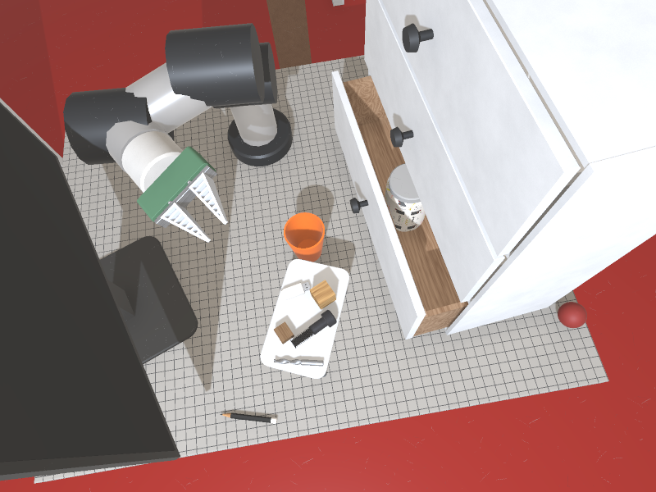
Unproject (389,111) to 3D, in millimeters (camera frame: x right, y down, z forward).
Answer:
(96, -210, 699)

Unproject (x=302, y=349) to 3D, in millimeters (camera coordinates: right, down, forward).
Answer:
(-38, 159, 688)

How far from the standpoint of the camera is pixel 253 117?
808 millimetres

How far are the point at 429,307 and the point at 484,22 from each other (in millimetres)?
496

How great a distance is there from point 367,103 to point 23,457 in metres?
0.751

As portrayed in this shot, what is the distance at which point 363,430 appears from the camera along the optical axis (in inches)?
61.12

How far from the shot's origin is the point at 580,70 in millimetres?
327

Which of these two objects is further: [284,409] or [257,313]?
[257,313]

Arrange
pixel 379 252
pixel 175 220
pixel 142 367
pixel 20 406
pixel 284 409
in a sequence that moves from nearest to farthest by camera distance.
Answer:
pixel 20 406 → pixel 175 220 → pixel 142 367 → pixel 284 409 → pixel 379 252

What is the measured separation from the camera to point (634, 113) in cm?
31.0

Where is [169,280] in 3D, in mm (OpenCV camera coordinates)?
(-285, 61, 808)

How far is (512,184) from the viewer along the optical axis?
379 mm

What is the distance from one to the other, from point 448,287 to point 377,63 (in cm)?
38.7

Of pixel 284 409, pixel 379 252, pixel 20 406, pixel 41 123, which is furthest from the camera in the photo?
pixel 41 123

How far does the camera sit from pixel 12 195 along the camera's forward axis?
0.549m

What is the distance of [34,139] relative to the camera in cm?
74.3

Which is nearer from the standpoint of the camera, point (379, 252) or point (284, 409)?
point (284, 409)

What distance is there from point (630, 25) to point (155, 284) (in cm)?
75.0

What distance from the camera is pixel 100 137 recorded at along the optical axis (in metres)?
0.577

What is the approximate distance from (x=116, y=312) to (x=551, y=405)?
147.0cm

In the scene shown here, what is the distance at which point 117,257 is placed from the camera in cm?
83.2

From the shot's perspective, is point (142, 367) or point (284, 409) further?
point (284, 409)

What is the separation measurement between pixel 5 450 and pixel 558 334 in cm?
74.6
